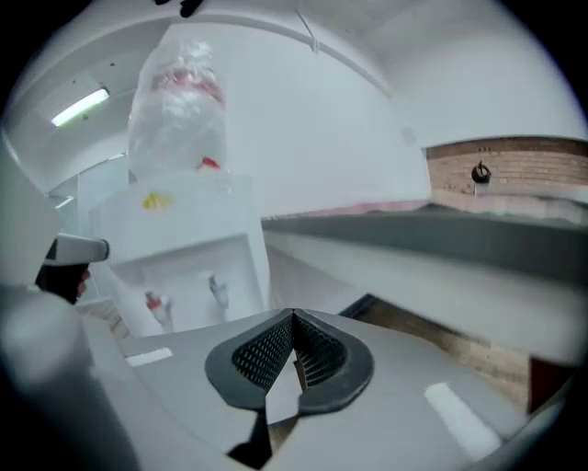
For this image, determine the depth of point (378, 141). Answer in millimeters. About 889 millimetres
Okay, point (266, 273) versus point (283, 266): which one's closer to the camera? Point (266, 273)
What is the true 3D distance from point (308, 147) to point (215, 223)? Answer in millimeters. About 599 millimetres
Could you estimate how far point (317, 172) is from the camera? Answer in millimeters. About 625 millimetres
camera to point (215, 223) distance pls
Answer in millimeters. About 180 millimetres
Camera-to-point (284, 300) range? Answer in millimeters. About 577 millimetres
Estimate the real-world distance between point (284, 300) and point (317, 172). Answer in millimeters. About 608 millimetres
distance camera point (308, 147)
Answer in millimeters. About 588 millimetres
